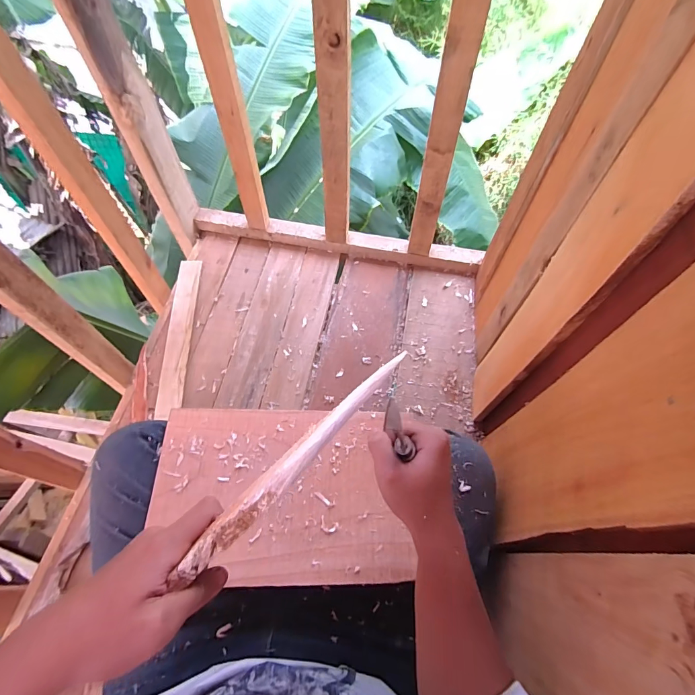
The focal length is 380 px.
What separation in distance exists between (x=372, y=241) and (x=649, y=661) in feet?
2.738

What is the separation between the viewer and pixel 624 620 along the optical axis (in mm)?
281

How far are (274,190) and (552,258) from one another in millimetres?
1355

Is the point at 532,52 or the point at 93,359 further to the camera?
the point at 532,52

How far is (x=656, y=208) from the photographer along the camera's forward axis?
30.6cm

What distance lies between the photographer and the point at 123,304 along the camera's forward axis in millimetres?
1303

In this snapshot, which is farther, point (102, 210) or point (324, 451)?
point (102, 210)

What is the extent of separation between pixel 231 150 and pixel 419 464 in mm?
735

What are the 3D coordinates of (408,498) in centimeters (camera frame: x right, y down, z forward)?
(5.2, 12.8, 32.3)

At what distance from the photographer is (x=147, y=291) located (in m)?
0.825

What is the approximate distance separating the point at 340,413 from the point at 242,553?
0.913 feet

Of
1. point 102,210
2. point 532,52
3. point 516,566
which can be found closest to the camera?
point 516,566

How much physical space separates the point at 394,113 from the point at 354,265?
102.3cm

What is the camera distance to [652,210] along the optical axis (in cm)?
30.9

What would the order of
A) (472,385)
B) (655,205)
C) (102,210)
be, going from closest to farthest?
(655,205) → (102,210) → (472,385)

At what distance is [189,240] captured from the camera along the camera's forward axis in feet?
3.204

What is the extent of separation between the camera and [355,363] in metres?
0.823

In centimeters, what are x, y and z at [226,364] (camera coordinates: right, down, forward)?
(-25.9, 3.7, 81.8)

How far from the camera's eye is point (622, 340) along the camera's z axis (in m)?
0.331

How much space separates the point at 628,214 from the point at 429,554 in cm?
35.5

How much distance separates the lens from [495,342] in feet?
2.304

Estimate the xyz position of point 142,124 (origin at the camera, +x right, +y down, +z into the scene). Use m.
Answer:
(-0.400, -0.434, 0.742)
